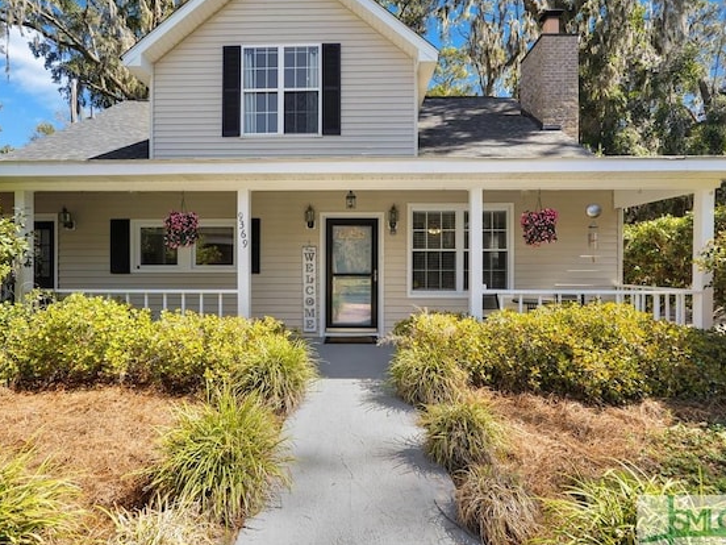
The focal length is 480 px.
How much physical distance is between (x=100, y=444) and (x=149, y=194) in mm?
5636

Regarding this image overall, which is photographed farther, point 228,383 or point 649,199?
point 649,199

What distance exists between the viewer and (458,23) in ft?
48.9

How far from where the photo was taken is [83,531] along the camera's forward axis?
2636 millimetres

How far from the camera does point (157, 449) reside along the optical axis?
11.0 feet

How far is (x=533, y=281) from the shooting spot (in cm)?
833

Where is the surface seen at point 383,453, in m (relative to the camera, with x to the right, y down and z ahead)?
(0.16, 1.41, 3.78)

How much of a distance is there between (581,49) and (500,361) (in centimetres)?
1322

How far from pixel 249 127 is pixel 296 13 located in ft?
6.49

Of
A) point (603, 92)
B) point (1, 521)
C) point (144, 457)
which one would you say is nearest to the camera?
point (1, 521)

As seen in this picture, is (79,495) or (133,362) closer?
(79,495)

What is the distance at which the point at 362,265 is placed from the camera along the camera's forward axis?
8.42 meters

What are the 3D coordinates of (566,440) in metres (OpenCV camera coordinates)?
(1.63, 1.35, 3.93)

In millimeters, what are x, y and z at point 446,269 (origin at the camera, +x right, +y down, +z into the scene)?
(1428, -57, 8327)

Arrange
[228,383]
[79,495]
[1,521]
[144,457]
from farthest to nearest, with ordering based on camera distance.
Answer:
[228,383], [144,457], [79,495], [1,521]

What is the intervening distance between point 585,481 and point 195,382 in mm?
3746

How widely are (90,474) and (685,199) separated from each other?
16496mm

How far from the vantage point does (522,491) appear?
2.89 meters

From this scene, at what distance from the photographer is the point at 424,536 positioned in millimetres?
2809

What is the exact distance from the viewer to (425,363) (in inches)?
192

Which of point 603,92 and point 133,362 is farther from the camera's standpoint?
point 603,92

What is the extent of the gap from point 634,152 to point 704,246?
31.8 feet

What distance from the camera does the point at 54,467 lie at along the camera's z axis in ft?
10.7
